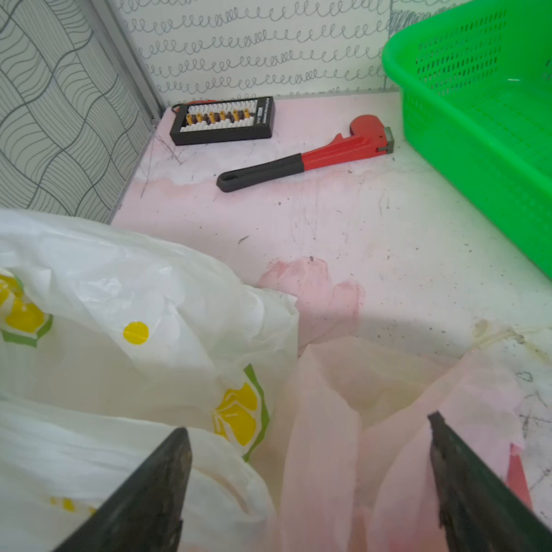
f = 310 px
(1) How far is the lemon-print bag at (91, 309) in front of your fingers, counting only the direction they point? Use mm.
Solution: 63 mm
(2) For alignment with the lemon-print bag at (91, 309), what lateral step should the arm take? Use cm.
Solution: 10.6 cm left
